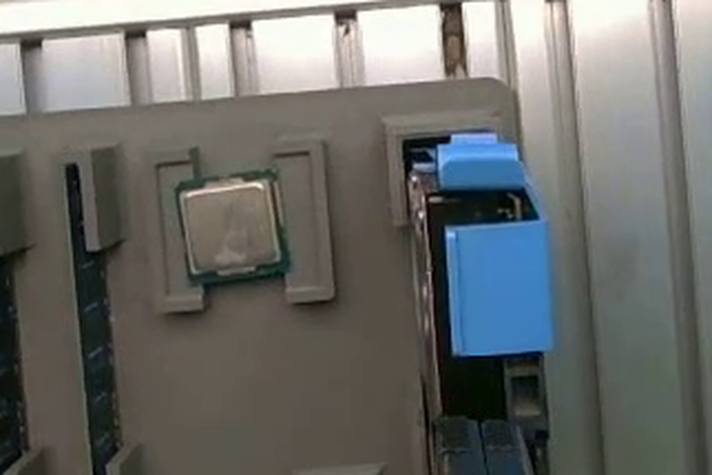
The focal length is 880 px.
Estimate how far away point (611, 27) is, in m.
0.34
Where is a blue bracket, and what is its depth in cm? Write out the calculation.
Location: (500, 261)
Endpoints: (487, 135), (506, 355)
Apparent span = √((506 − 487)² + (355 − 135)²) = 221 px
Physical span ≈ 4.4 cm
Depth = focal length × physical span / apparent span = 880 × 4.4 / 221 = 17.5 cm
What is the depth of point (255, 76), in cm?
33.4
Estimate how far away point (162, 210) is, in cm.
31.6
